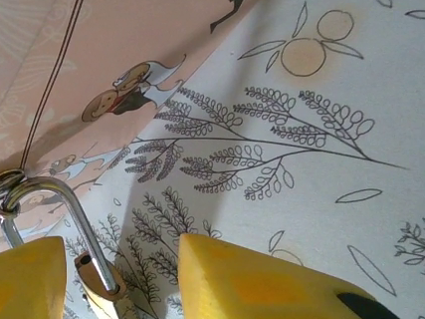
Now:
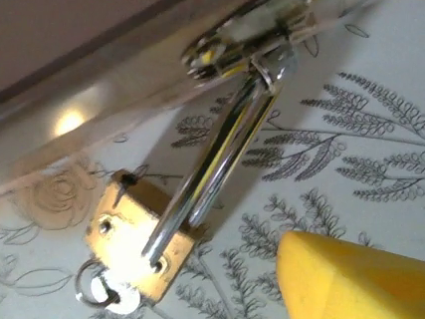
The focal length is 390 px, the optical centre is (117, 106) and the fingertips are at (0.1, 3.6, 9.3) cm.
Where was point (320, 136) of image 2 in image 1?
[166, 142]
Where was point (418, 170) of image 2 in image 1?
[235, 163]
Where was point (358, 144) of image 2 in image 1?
[191, 145]
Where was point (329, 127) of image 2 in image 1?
[170, 134]
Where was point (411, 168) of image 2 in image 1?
[230, 162]
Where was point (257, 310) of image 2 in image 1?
[152, 280]
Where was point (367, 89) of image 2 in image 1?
[189, 96]
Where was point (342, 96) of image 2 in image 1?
[174, 106]
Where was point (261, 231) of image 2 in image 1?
[144, 221]
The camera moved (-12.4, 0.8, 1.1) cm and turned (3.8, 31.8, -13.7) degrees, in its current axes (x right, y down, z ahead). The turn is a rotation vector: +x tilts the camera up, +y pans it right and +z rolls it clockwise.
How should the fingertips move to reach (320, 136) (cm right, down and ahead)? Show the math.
Match in image 1: (166, 142)
Lens distortion: small
Without the rotation = (166, 142) rotated by (-3.8, -31.8, 13.7) degrees = (-75, 157)
Parallax in x = -75 - 320 = -395 px
Pixels from centre = -75 - 117 = -192 px
Depth = (focal length * move right - pixels from centre * move ahead) / parallax = (390 * (-12.4) - (-192) * 1.1) / (-395) = (-4836 - (-211.2)) / (-395) = -4624.8 / (-395) = 11.7 cm
Right of the camera = (x - centre x) * depth / focal length = (320 - 117) * 11.7 / 390 = 6.1 cm
Down from the camera = (y - centre y) * depth / focal length = (136 - 106) * 11.7 / 390 = 0.9 cm
From the fingertips = (right, down, depth) - fingertips = (6.1, 0.9, 11.7) - (0.1, 3.6, 9.3) = (6.0, -2.7, 2.4) cm
Between the fingers? no
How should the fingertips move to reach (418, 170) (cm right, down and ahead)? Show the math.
Match in image 1: (235, 163)
Lens distortion: small
Without the rotation = (235, 163) rotated by (-3.8, -31.8, 13.7) degrees = (-6, 190)
Parallax in x = -6 - 418 = -424 px
Pixels from centre = -6 - 117 = -123 px
Depth = (focal length * move right - pixels from centre * move ahead) / parallax = (390 * (-12.4) - (-123) * 1.1) / (-424) = (-4836 - (-135.3)) / (-424) = -4700.7 / (-424) = 11.1 cm
Right of the camera ~ 8.7 cm
Down from the camera ~ 1.9 cm
From the fingertips = (right, down, depth) - fingertips = (8.7, 1.9, 11.1) - (0.1, 3.6, 9.3) = (8.6, -1.7, 1.8) cm
Between the fingers? no
